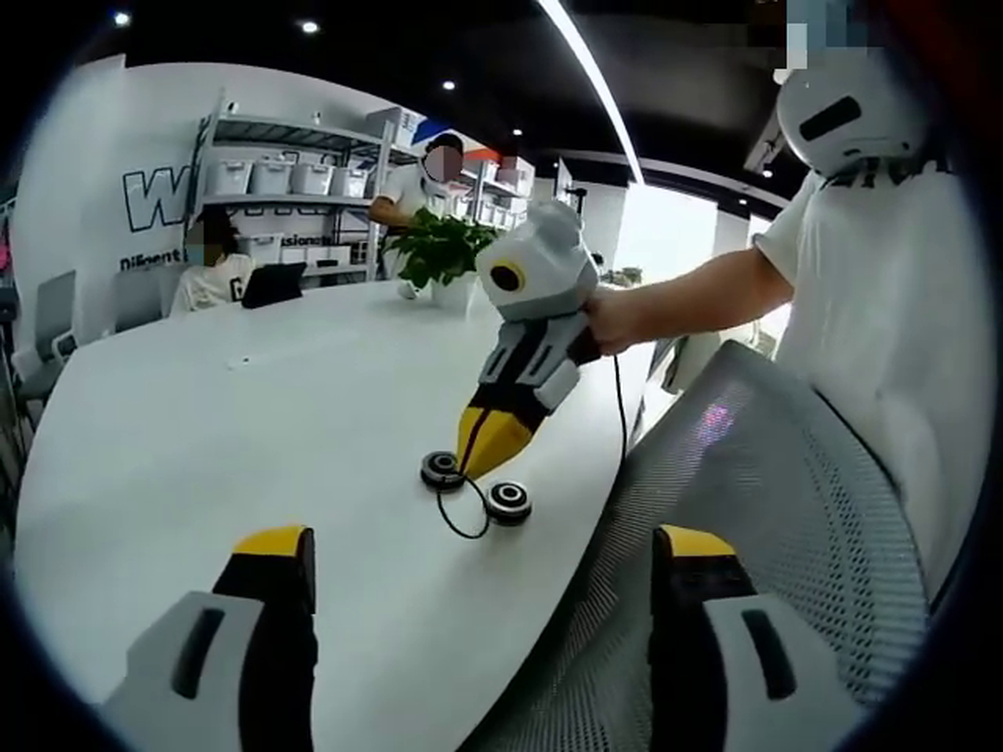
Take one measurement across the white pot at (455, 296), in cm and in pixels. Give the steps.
Physical size ≈ 13.2 cm
Edges: (431, 283), (472, 294)
Apparent size = √((472 − 431)² + (294 − 283)²) = 42 px
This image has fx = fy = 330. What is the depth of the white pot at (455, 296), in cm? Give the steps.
Distance from the camera = focal length × physical size ÷ apparent size = 330 × 13.2 ÷ 42 = 103.7 cm
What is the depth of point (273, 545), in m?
0.078
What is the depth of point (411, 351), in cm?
61.9
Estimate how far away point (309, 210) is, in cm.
230.5
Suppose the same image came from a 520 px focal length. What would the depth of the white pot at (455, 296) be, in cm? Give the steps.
Distance from the camera = focal length × physical size ÷ apparent size = 520 × 13.2 ÷ 42 = 163.4 cm
